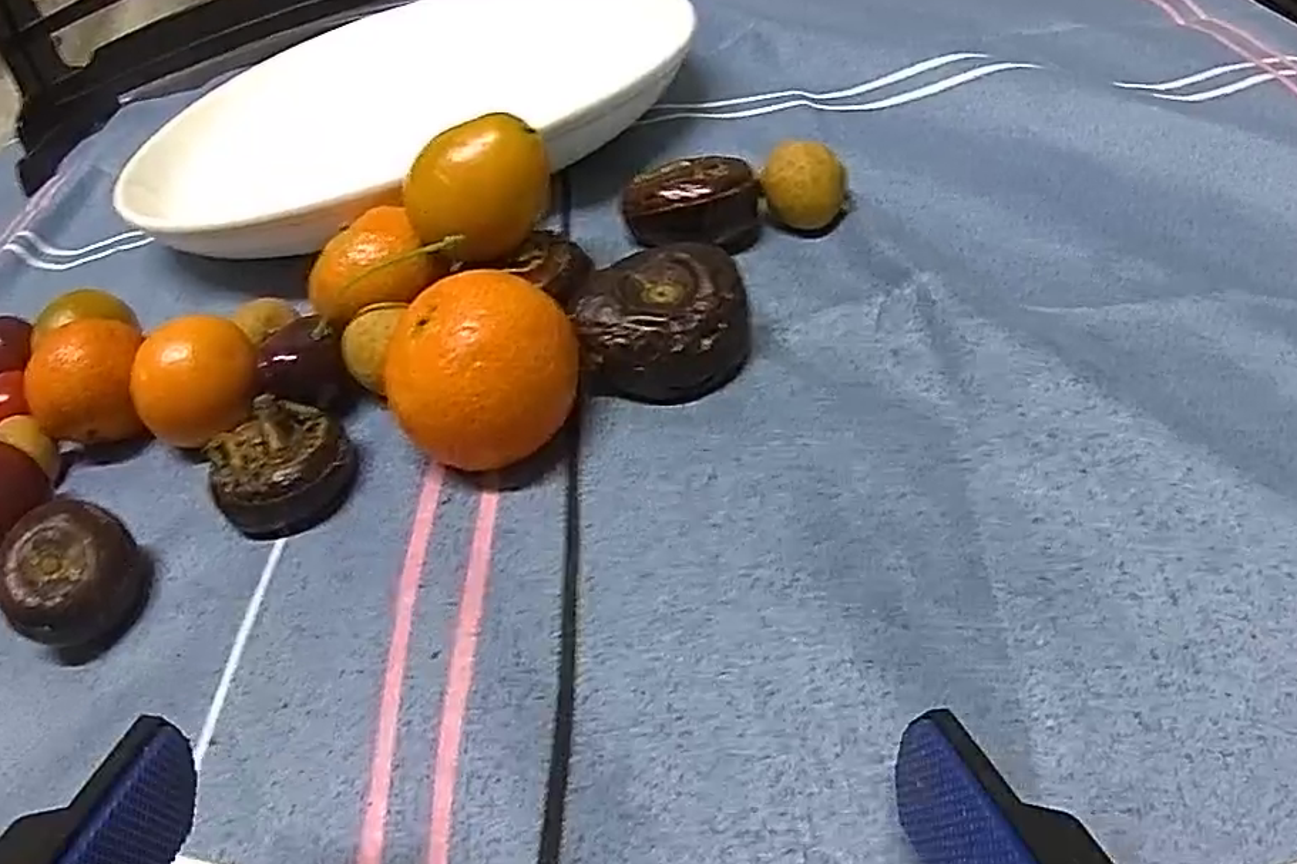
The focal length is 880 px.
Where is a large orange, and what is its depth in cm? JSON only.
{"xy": [484, 350], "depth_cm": 17.9}
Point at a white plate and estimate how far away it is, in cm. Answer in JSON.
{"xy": [302, 138], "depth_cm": 38.6}
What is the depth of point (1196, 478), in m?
0.14
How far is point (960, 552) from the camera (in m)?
0.15
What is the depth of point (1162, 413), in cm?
15.3
